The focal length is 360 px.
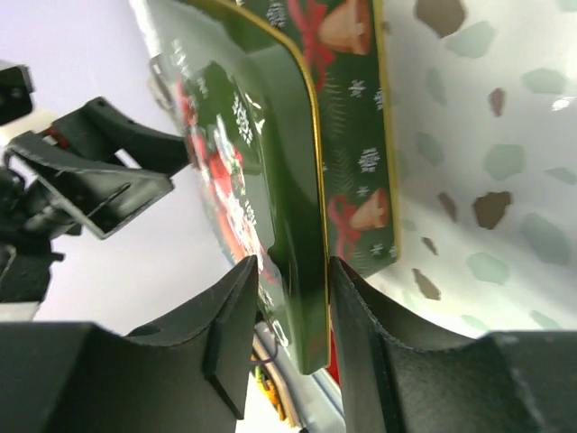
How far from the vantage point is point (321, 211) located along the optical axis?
12.4cm

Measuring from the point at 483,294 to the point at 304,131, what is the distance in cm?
10.6

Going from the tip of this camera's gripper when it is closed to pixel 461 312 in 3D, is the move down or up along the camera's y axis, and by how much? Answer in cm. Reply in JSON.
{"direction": "down", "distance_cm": 2.6}

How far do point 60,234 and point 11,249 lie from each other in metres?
0.044

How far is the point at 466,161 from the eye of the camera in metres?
0.129

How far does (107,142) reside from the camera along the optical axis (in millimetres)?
340

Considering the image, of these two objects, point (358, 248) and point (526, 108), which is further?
point (358, 248)

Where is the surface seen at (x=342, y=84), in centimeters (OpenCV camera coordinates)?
(1.8, -5.4, 13.8)

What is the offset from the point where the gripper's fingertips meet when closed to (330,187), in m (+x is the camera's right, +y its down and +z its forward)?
(0.016, -0.033, 0.004)

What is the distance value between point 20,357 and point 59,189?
301 millimetres

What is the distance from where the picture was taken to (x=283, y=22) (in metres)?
0.121

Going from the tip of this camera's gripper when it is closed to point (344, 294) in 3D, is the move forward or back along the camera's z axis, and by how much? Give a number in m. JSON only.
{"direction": "back", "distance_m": 0.045}

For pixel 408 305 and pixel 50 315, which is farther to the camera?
pixel 50 315

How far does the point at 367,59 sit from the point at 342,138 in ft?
0.104

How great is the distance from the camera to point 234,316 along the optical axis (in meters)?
0.096

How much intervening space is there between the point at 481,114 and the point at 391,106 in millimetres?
43

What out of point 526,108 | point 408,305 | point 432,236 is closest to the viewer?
point 526,108

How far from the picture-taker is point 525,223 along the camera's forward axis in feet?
0.387

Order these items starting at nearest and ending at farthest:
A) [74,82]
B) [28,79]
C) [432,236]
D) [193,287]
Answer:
[432,236], [28,79], [74,82], [193,287]

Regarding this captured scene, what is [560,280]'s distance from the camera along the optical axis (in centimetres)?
11.6

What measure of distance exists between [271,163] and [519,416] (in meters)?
0.092

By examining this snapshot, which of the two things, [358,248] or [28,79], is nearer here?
[358,248]

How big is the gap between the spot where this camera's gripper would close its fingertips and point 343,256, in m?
0.033

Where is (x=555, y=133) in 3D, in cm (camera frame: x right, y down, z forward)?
(7.3, -2.5, 9.8)

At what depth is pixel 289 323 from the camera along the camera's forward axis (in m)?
0.157

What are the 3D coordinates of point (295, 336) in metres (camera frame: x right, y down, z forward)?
(0.000, 0.051, 0.158)

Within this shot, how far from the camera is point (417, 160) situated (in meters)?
0.151
